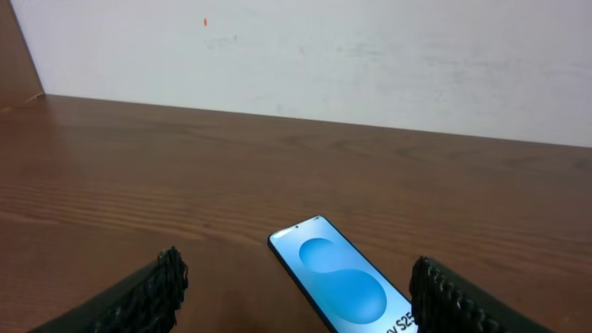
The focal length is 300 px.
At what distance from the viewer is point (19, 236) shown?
0.988 feet

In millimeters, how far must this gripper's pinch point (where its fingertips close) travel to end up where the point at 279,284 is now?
201

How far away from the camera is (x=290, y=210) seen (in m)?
0.371

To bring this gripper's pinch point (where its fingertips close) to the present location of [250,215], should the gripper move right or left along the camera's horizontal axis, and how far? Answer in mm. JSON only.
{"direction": "left", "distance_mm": 56}

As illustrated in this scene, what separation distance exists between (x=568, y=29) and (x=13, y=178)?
870mm

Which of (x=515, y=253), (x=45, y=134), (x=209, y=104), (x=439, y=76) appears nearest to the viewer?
(x=515, y=253)

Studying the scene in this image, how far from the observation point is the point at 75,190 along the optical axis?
370 millimetres

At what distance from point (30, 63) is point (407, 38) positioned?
0.719 m

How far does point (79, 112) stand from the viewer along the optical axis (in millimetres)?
558

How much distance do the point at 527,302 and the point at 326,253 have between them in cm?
19.7

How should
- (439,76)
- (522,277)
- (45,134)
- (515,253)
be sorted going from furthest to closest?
(439,76)
(45,134)
(515,253)
(522,277)

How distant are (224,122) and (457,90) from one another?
0.447 metres

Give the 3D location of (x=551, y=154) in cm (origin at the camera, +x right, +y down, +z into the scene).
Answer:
(49.1, -2.5, 57.5)

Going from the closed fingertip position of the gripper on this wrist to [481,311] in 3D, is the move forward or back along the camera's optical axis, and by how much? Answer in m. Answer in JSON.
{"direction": "back", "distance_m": 0.033}

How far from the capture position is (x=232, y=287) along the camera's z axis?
27.3 cm

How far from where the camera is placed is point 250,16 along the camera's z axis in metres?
0.523

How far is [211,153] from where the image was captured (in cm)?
47.1

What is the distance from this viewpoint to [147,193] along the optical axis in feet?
1.228

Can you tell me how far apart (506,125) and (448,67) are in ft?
0.597

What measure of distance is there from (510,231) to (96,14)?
0.739 m

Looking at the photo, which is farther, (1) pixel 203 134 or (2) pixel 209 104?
(2) pixel 209 104

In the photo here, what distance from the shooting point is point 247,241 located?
322 millimetres

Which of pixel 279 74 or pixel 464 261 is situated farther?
pixel 279 74

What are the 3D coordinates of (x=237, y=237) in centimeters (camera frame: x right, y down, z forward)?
(-6.6, 7.6, 32.6)

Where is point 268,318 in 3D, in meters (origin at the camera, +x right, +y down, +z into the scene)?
(-0.025, 0.127, 0.250)

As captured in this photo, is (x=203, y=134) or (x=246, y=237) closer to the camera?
(x=246, y=237)

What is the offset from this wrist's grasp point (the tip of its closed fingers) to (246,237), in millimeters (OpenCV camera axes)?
(-55, 43, 232)
